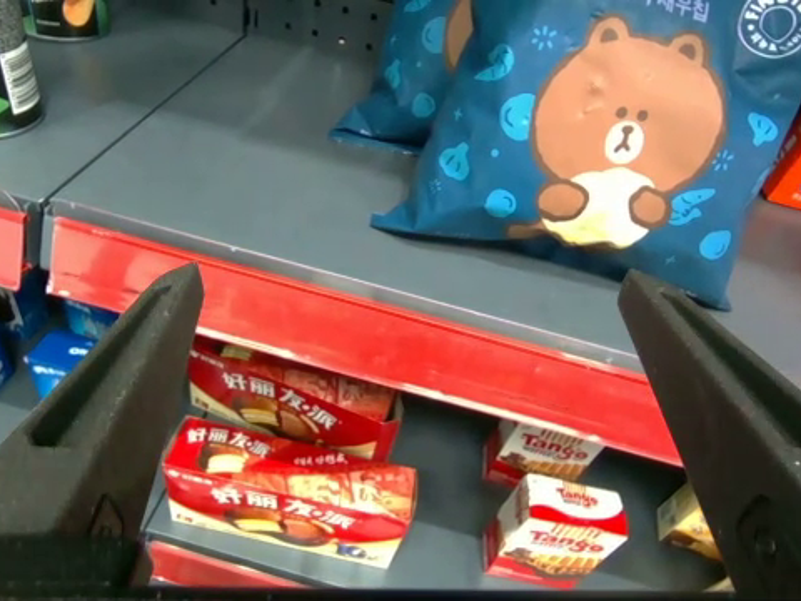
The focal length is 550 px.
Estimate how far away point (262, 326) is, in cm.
26.6
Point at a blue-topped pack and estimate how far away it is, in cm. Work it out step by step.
Location: (621, 106)
Edges: (454, 78), (774, 153)
Size in pixels = √((774 - 454)² + (153 - 78)²) = 329 px
Physical size ≈ 15.2 cm
Depth = focal length × physical size / size in pixels = 550 × 15.2 / 329 = 25.4 cm
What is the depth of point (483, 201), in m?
0.255
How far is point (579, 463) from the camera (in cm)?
56.5
